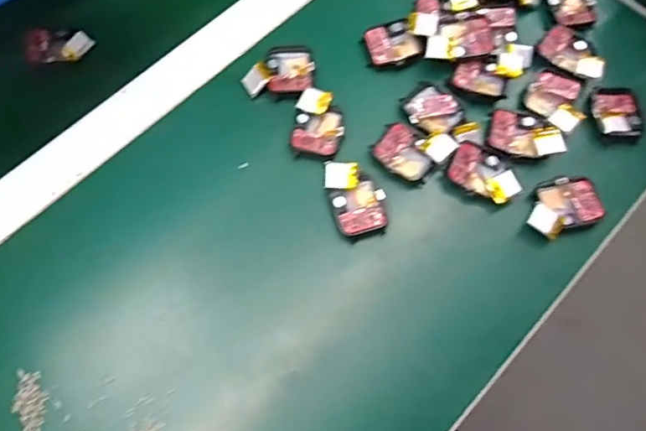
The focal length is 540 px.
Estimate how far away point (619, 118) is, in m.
0.419
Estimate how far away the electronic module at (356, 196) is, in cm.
38.4
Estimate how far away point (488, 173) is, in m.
0.386
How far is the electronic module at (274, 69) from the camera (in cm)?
42.2
